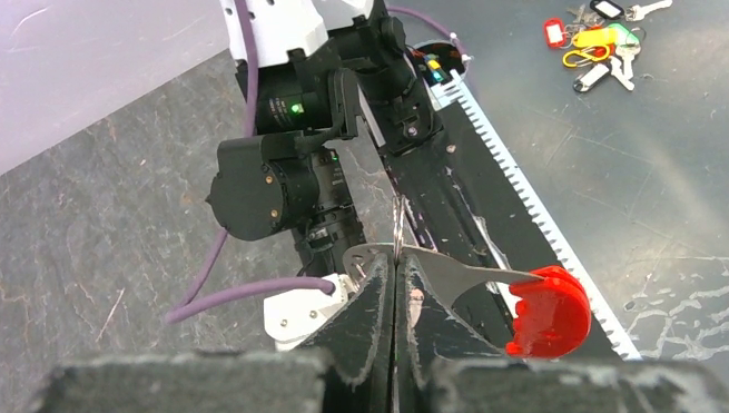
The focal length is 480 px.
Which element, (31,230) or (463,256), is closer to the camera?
(463,256)

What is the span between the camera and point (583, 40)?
1.764 ft

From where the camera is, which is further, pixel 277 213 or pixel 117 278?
pixel 117 278

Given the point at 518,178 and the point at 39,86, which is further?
the point at 39,86

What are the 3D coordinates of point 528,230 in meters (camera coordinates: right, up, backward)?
(0.163, -0.024, -0.468)

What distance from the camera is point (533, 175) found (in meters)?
0.495

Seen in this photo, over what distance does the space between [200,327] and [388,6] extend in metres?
0.506

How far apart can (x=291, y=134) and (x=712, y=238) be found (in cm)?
37.3

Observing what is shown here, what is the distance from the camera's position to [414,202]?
536 millimetres

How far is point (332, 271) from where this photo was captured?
375 millimetres

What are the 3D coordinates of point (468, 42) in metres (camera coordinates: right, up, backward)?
(0.135, 0.213, -0.614)

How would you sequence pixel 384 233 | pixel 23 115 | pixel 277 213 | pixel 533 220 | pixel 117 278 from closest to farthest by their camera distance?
pixel 277 213 < pixel 533 220 < pixel 384 233 < pixel 117 278 < pixel 23 115

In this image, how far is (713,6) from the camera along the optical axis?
50.5 cm

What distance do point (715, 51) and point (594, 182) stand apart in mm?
201

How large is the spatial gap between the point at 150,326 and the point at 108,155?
1.071ft

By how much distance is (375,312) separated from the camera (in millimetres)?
99

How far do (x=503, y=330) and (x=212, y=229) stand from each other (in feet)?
1.259

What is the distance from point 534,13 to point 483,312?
0.388 meters

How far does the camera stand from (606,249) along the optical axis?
43.2 centimetres

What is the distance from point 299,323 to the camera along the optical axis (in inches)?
12.37

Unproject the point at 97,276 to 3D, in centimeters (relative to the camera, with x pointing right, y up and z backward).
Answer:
(-35.3, -9.3, -66.5)

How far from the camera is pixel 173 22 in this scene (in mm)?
789

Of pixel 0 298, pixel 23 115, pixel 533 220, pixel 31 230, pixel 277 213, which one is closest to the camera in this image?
pixel 277 213
